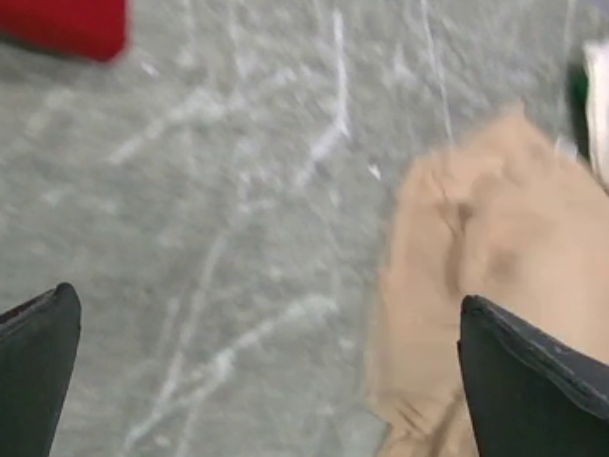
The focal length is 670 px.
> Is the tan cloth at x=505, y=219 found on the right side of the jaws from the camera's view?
Yes
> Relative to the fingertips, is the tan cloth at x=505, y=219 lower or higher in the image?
Higher
